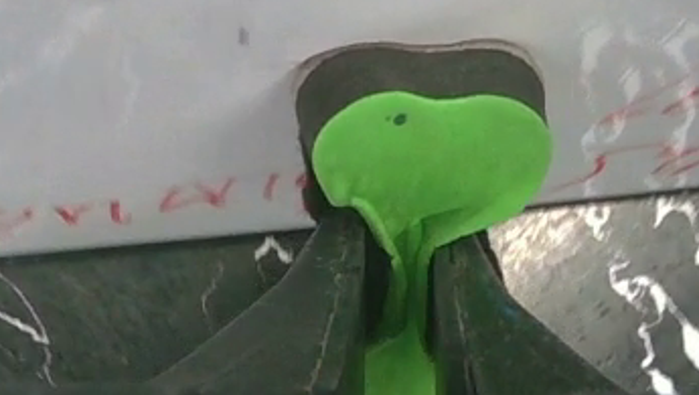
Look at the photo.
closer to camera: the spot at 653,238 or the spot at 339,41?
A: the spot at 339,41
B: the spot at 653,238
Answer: A: the spot at 339,41
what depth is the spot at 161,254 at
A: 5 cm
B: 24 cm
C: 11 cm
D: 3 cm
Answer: B: 24 cm
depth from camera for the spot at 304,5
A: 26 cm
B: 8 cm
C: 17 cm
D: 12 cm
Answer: D: 12 cm
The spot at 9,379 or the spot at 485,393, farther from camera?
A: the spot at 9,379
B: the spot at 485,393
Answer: A: the spot at 9,379
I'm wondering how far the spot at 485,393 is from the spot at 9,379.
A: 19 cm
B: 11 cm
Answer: A: 19 cm
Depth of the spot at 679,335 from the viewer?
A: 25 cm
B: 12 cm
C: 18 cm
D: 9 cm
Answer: A: 25 cm
